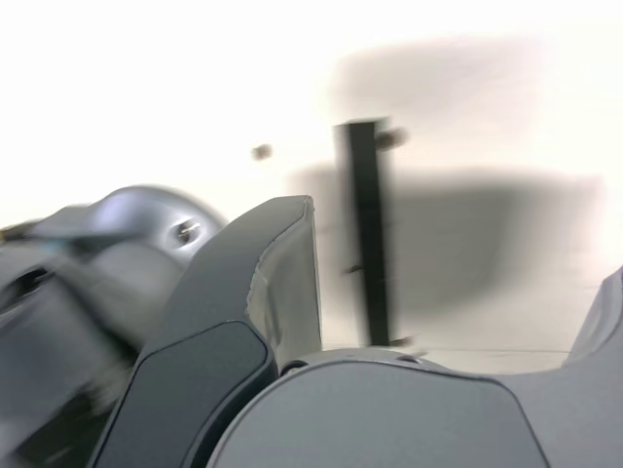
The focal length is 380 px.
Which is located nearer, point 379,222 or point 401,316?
point 379,222

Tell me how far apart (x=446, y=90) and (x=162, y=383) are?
156 mm

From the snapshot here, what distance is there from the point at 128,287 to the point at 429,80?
0.554ft

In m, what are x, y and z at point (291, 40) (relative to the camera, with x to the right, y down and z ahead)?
(-0.007, -0.083, 0.162)

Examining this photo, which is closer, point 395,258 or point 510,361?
point 395,258

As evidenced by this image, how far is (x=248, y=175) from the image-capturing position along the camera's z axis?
0.201 m

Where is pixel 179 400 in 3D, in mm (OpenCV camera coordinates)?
(-21, 27, 62)

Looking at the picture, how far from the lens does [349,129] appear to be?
17.9 centimetres

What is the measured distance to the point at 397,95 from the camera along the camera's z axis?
0.167 metres

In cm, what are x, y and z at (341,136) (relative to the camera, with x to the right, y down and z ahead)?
(1.6, -4.7, 18.2)

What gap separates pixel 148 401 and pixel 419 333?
0.206 metres

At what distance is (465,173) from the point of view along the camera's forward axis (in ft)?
0.592

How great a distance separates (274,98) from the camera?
17.7cm

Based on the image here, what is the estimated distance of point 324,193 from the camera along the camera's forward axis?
19.9cm

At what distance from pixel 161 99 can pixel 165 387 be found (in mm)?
161

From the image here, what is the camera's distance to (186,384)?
6.4cm

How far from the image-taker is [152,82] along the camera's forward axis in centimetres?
18.2

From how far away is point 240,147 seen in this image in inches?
7.59

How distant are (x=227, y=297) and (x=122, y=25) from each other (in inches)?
6.17

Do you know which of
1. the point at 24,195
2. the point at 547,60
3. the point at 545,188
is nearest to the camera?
the point at 547,60

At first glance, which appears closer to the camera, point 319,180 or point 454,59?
point 454,59

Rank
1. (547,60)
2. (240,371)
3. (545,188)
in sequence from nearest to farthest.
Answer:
(240,371) < (547,60) < (545,188)
